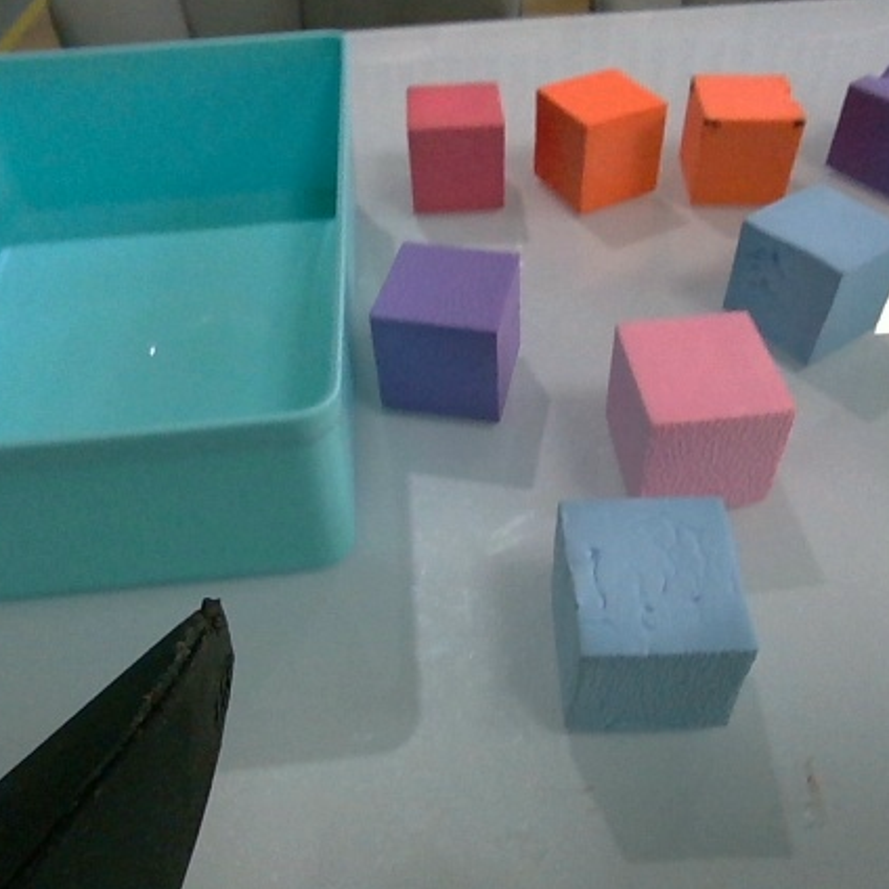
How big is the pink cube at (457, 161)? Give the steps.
Physical span ~ 7.7 cm
Opposite edges: (454, 85), (460, 211)
Span in the image = sqrt((460 - 454)**2 + (211 - 85)**2) = 126 px
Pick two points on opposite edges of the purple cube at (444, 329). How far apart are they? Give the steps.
Physical span ~ 7.9 cm
Opposite edges: (436, 413), (452, 248)
Span in the image = sqrt((452 - 436)**2 + (413 - 248)**2) = 166 px
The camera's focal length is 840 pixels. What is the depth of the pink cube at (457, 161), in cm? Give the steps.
Distance = focal length * physical span / span in the image = 840 * 7.7 / 126 = 51.3 cm
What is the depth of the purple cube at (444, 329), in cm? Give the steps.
Distance = focal length * physical span / span in the image = 840 * 7.9 / 166 = 40.0 cm
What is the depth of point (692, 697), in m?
0.281
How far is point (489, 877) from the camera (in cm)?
27.0
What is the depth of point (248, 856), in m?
0.277
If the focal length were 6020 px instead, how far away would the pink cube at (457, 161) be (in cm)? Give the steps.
Distance = focal length * physical span / span in the image = 6020 * 7.7 / 126 = 367.9 cm
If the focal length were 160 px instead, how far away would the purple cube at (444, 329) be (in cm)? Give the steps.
Distance = focal length * physical span / span in the image = 160 * 7.9 / 166 = 7.6 cm
